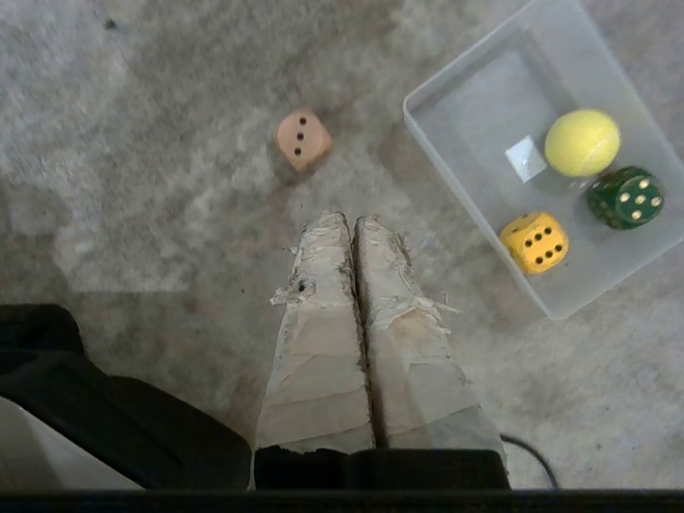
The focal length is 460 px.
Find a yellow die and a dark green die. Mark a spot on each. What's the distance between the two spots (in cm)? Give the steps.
Yellow die: at (534, 241), depth ≈ 45.5 cm
Dark green die: at (625, 197), depth ≈ 44.6 cm
Offset across the image ≈ 9.7 cm
Depth offset = 45.5 − 44.6 = 0.9 cm
Straight-line distance = √(offset across the image² + depth offset²) = √(9.7² + 0.9²) = 9.7 cm
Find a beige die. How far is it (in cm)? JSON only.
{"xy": [302, 138], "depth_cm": 45.6}
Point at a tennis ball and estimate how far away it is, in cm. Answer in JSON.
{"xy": [583, 142], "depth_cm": 43.5}
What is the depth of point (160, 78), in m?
0.498
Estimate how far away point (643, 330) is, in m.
0.520
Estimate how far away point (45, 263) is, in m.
0.537
